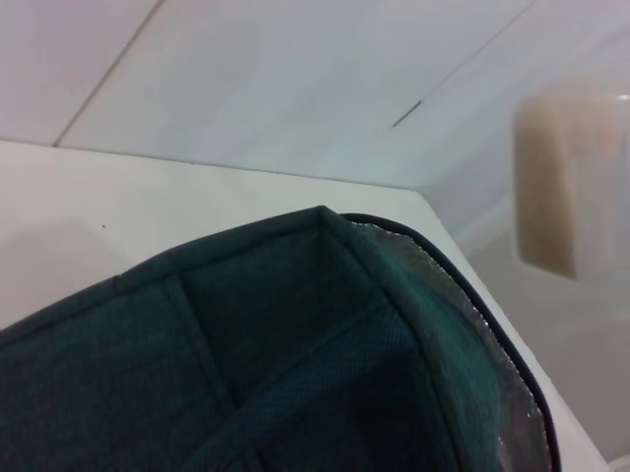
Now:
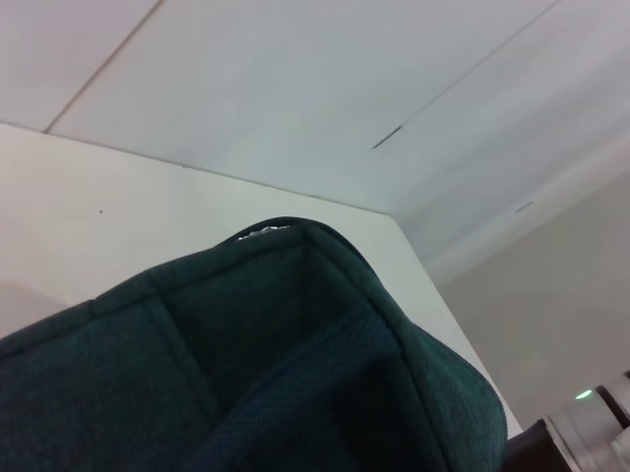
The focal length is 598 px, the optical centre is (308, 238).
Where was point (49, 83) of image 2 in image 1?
[51, 97]
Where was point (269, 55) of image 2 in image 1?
[272, 47]
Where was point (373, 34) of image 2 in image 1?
[380, 14]
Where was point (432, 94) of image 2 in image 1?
[447, 68]
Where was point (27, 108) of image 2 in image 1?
[31, 124]
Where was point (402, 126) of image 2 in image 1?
[418, 102]
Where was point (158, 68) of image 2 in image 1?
[160, 71]
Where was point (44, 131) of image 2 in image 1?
[53, 144]
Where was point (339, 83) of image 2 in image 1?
[348, 66]
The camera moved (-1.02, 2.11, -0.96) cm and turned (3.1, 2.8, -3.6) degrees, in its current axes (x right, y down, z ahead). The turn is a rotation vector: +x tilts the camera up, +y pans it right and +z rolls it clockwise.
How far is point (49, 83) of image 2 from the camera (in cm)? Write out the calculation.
Match in image 1: (51, 97)
Lens distortion: small
Without the rotation = (51, 97) rotated by (-3.1, -2.8, 3.6) degrees = (28, 111)
Disparity in y = 111 − 83 = 28 px
Pixels from centre = 111 − 238 = -127 px
Depth = (focal length × move down − pixels from centre × move ahead) / disparity = (598 × 2.11 − (-127) × (-0.96)) / 28 = (1261.78 − 121.92) / 28 = 1139.86 / 28 = 40.7 cm
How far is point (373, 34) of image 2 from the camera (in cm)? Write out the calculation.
Match in image 1: (380, 14)
Lens distortion: small
Without the rotation = (380, 14) rotated by (-3.1, -2.8, 3.6) degrees = (362, 55)
Disparity in y = 55 − 34 = 21 px
Pixels from centre = 55 − 238 = -183 px
Depth = (focal length × move down − pixels from centre × move ahead) / disparity = (598 × 2.11 − (-183) × (-0.96)) / 21 = (1261.78 − 175.68) / 21 = 1086.1 / 21 = 51.7 cm
